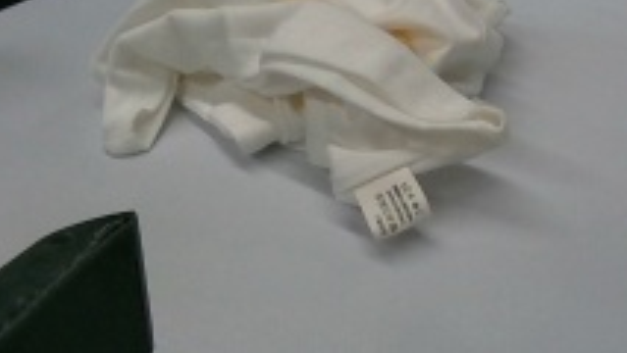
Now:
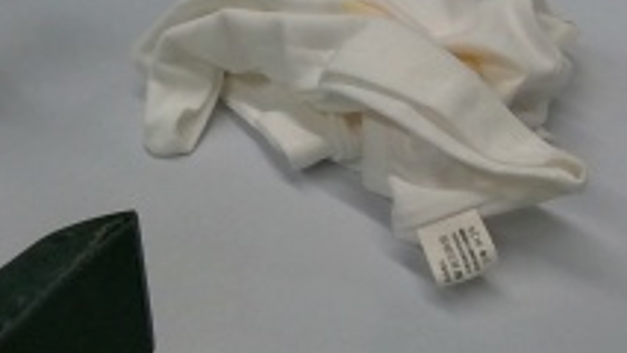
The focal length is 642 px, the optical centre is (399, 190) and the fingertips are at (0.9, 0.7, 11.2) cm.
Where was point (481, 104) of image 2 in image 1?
[408, 70]
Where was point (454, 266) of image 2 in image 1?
[389, 219]
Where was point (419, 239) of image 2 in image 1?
[357, 200]
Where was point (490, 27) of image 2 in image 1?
[417, 3]
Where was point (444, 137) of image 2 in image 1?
[373, 101]
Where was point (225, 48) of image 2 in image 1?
[175, 49]
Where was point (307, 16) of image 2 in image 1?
[247, 7]
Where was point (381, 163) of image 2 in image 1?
[320, 135]
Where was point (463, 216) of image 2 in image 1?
[396, 174]
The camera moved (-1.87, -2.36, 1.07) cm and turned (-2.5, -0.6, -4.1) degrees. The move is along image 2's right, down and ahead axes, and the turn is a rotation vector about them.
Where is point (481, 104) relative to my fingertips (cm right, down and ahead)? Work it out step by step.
Match in image 1: (408, 70)
Lens distortion: small
With the camera's turn undone = (408, 70) rotated by (2.5, 0.6, 4.1) degrees = (424, 42)
Shift in y = 42 − 104 = -62 px
Pixels from centre = 42 − 190 = -148 px
Depth = (focal length × move down − pixels from centre × move ahead) / shift = (642 × (-2.36) − (-148) × 1.07) / (-62) = (-1515.12 − (-158.36)) / (-62) = -1356.76 / (-62) = 21.9 cm
Right of the camera = (x − centre x) × depth / focal length = (481 − 399) × 21.9 / 642 = 2.8 cm
Down from the camera = (y − centre y) × depth / focal length = (104 − 190) × 21.9 / 642 = -2.9 cm
Offset = (right, down, depth) − fingertips = (2.8, -2.9, 21.9) − (0.9, 0.7, 11.2) = (1.9, -3.6, 10.7) cm
If I closed now, would that point be between the fingertips? no
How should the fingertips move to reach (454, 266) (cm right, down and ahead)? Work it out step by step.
Match in image 1: (389, 219)
Lens distortion: small
With the camera's turn undone = (389, 219) rotated by (2.5, 0.6, 4.1) degrees = (395, 190)
Shift in y = 190 − 266 = -76 px
Pixels from centre = 190 − 190 = 0 px
Depth = (focal length × move down − pixels from centre × move ahead) / shift = (642 × (-2.36) − 0 × 1.07) / (-76) = (-1515.12 − 0) / (-76) = -1515.12 / (-76) = 19.9 cm
Right of the camera = (x − centre x) × depth / focal length = (454 − 399) × 19.9 / 642 = 1.7 cm
Down from the camera = (y − centre y) × depth / focal length = (266 − 190) × 19.9 / 642 = 2.4 cm
Offset = (right, down, depth) − fingertips = (1.7, 2.4, 19.9) − (0.9, 0.7, 11.2) = (0.8, 1.7, 8.7) cm
If I closed now, would that point be between the fingertips? no
